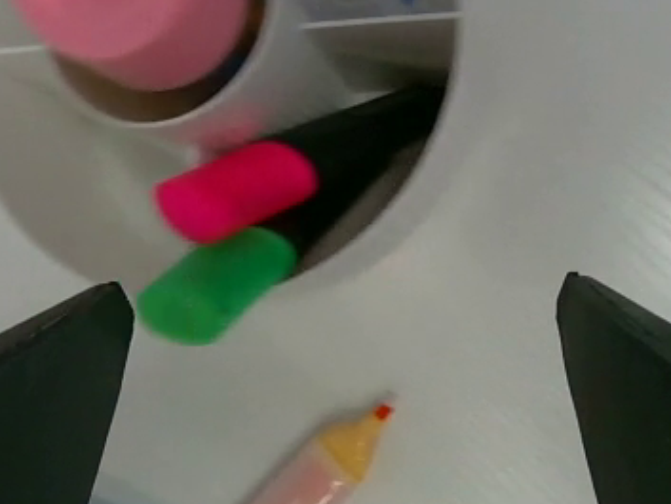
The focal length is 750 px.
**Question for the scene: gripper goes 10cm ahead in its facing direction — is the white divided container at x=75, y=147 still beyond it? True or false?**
False.

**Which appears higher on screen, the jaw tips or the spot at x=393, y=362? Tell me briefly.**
In the frame, the jaw tips appear higher than the spot at x=393, y=362.

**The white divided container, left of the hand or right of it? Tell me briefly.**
Easy: left.

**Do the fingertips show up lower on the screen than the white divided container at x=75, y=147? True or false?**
True.

